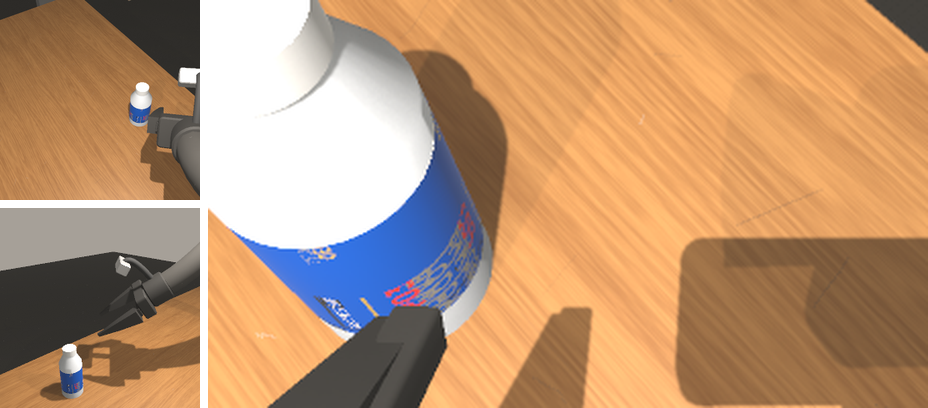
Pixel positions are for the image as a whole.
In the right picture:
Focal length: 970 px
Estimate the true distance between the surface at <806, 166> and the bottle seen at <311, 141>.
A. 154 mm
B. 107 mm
A. 154 mm
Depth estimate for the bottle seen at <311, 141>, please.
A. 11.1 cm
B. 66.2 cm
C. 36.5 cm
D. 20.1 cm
D. 20.1 cm
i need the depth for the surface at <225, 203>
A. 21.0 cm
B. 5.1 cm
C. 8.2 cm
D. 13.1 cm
A. 21.0 cm
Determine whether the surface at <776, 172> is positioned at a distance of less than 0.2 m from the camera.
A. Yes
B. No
B. No
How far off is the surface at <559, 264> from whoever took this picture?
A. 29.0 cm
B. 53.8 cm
A. 29.0 cm
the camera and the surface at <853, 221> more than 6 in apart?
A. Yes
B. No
A. Yes
